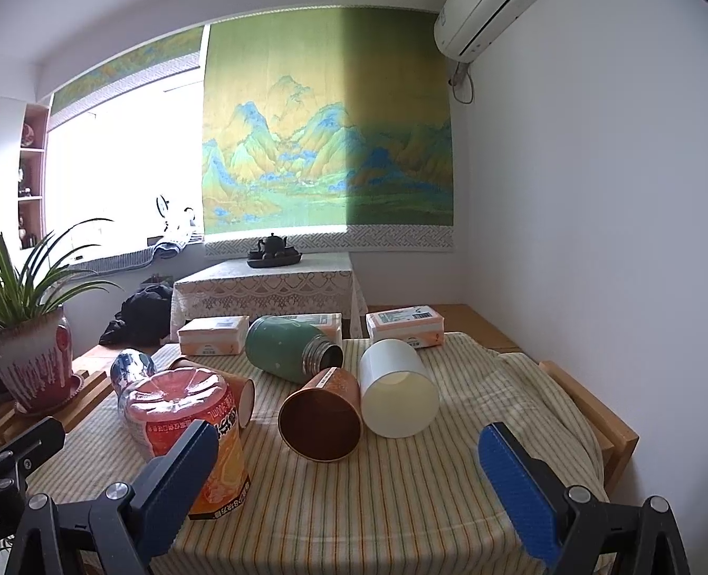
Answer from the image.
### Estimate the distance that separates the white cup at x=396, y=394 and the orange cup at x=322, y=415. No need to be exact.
around 71mm

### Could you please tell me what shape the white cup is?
Cylindrical, with a round opening

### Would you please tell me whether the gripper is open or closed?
The gripper is open, with its fingers spread wide apart.

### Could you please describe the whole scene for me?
A table covered with a striped cloth stands in a bright room, holding cups, a green flask, an orange and red tub and some small boxes. Behind it are a lace-covered table with a dark teapot on a tray, a window and blinds painted with a mountain landscape. A potted plant is on the left, and a plain white wall is on the right.

